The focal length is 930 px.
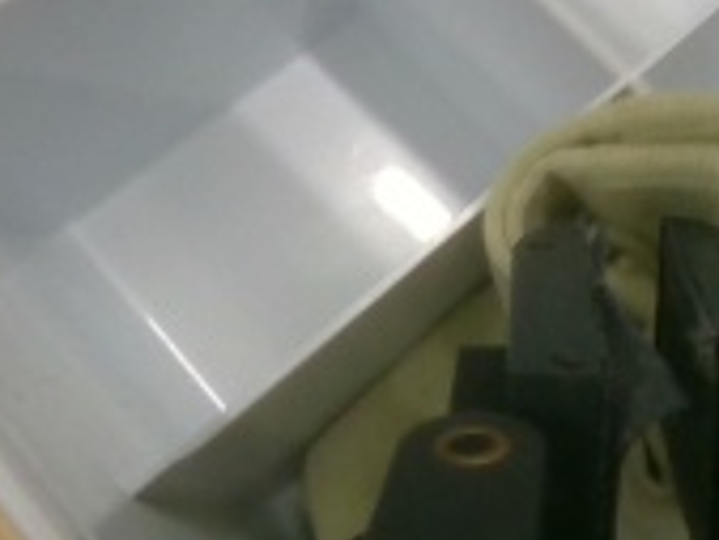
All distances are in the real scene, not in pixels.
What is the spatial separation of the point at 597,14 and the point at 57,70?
100mm

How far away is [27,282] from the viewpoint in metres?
0.17

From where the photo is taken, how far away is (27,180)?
158mm

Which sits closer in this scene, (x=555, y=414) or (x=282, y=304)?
(x=555, y=414)

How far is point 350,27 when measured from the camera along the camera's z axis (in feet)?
0.59

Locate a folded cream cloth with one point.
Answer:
(661, 180)

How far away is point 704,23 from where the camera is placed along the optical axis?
120 millimetres

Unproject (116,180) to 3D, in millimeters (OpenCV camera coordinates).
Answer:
(-41, -16, 173)

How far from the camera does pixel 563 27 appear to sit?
11.8 centimetres

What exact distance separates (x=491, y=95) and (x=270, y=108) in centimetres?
4.5

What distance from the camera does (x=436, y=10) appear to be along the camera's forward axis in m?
0.15

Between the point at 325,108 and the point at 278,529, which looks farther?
the point at 325,108

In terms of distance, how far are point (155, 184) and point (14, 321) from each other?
0.03 meters

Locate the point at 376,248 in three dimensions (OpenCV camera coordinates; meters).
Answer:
(0.004, -0.004, 0.169)

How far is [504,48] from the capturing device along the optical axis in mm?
138

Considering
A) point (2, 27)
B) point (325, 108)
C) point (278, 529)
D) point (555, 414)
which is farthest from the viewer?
point (325, 108)

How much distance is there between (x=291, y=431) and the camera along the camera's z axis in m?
0.12

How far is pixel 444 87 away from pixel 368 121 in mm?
16
